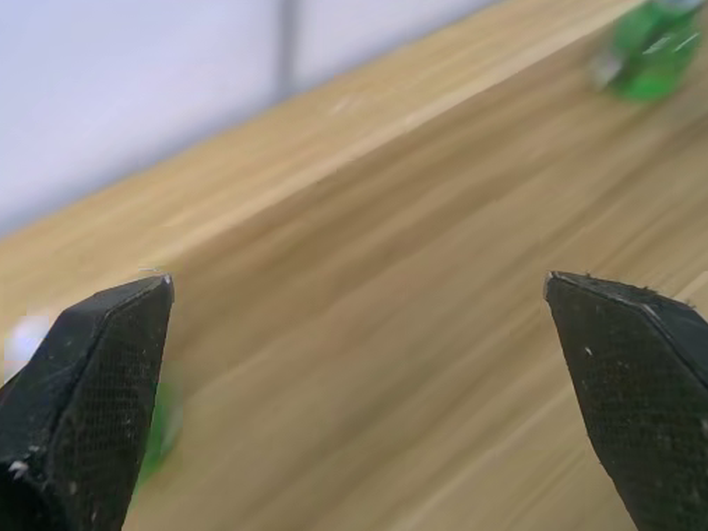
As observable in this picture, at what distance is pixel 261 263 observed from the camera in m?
0.25

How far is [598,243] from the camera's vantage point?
257 millimetres

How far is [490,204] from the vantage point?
26.7 centimetres

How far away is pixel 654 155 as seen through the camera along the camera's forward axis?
286 mm

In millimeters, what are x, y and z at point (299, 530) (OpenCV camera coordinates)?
(-19, 90, 190)

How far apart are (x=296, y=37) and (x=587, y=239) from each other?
0.17 m

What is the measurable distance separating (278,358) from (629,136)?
214mm

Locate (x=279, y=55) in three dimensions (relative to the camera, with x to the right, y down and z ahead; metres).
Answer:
(-0.037, -0.104, 0.268)

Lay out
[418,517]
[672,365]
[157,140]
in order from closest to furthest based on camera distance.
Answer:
[672,365], [418,517], [157,140]

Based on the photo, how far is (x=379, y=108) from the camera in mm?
302

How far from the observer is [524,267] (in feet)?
0.82

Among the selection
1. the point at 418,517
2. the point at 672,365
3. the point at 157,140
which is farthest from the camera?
the point at 157,140

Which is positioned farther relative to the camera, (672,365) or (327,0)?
(327,0)

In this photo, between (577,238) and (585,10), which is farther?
(585,10)

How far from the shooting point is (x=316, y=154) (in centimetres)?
28.3

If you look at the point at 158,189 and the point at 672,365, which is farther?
the point at 158,189

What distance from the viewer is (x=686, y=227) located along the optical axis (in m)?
0.26

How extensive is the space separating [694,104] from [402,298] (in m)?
0.20

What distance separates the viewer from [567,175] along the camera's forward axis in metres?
0.28

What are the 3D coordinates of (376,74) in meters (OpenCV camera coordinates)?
(0.012, -0.110, 0.315)

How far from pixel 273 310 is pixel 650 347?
176mm

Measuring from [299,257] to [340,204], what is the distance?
0.04m

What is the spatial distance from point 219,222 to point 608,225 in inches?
7.14
